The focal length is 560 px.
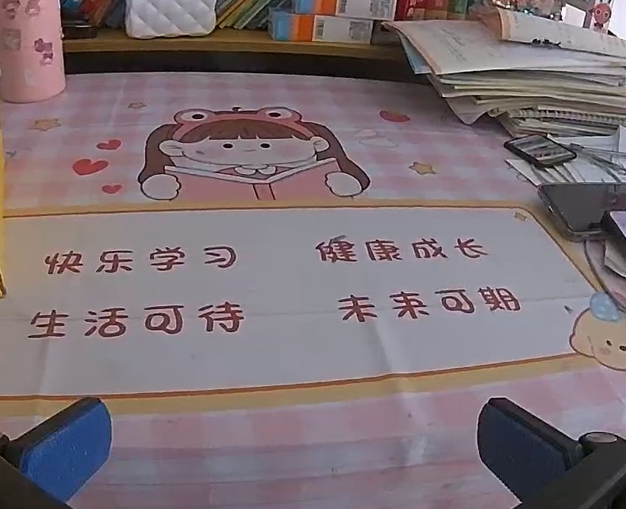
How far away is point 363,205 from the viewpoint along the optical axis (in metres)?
0.491

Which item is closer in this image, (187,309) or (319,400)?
(319,400)

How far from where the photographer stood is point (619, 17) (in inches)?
43.08

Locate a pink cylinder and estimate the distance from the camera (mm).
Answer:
(27, 36), 574 mm

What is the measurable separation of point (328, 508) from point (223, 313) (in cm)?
14.3

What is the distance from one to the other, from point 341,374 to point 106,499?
0.499ft

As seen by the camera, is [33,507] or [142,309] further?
[142,309]

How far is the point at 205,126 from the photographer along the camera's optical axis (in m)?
0.594

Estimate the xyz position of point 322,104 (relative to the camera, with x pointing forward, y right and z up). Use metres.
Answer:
(0.681, 0.013, 0.183)

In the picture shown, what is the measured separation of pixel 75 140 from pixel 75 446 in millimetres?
505

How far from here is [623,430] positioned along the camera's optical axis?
31.9 cm

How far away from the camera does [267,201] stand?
0.476m

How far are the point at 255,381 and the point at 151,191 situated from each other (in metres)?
0.229

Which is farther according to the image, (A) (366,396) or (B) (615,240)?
(B) (615,240)

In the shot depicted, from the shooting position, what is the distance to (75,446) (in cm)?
10.2

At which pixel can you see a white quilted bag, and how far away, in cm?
(169, 5), 71.1 cm

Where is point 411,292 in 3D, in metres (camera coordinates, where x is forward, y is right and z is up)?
(0.399, 0.070, -0.027)

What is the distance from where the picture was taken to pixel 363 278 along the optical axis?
1.334 feet

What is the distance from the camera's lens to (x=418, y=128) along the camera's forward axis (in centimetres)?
65.8
